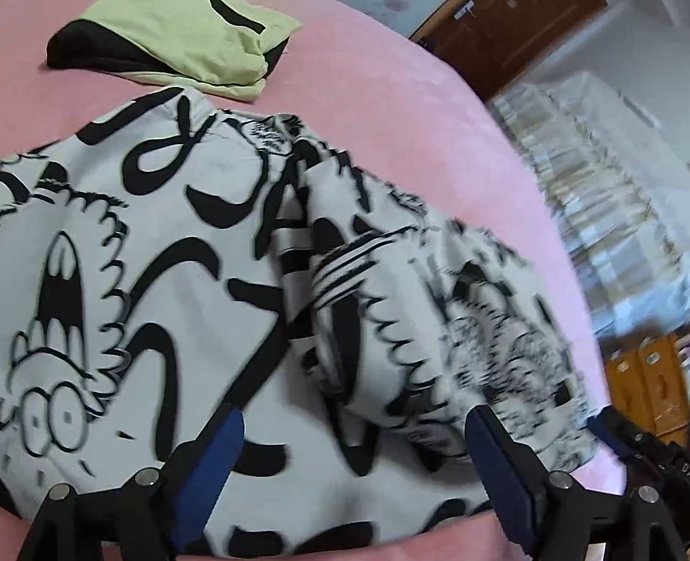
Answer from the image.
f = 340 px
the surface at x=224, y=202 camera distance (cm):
22.6
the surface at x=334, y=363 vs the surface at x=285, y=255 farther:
surface at x=285, y=255
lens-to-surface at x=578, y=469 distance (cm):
35.3
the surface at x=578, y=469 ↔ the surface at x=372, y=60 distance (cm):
90.0
